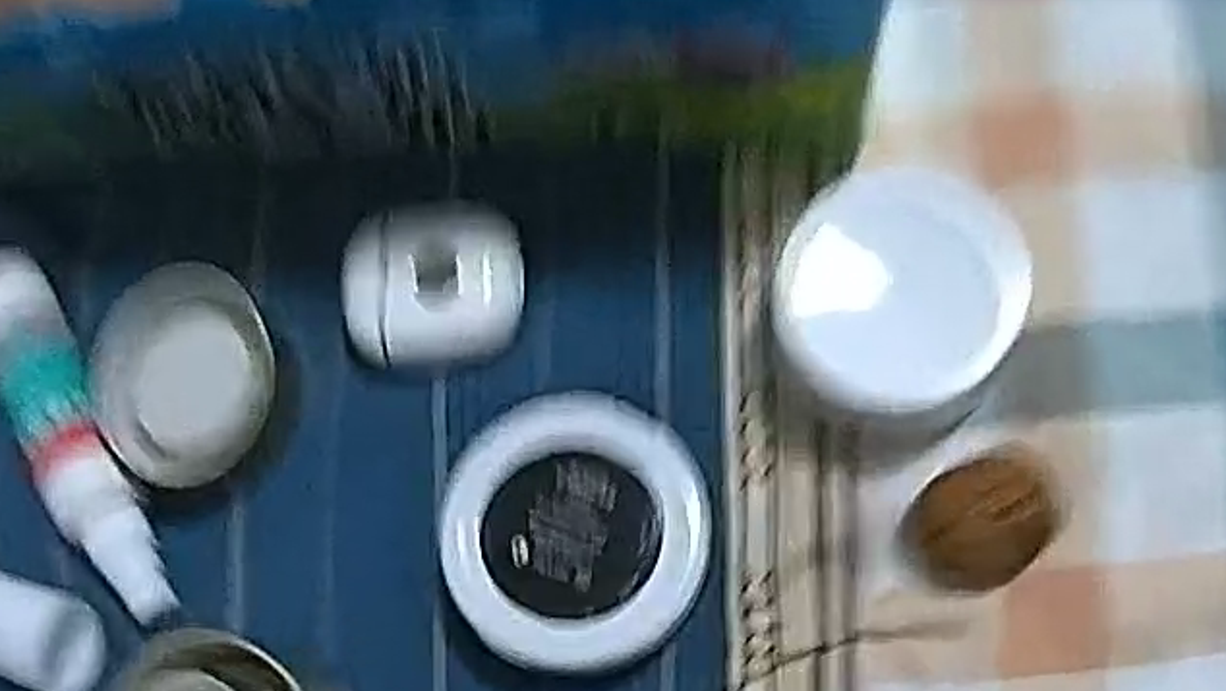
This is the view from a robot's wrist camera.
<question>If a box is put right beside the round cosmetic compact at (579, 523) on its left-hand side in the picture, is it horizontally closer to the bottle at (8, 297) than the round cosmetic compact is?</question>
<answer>yes</answer>
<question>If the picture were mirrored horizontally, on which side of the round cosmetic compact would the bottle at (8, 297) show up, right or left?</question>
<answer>right</answer>
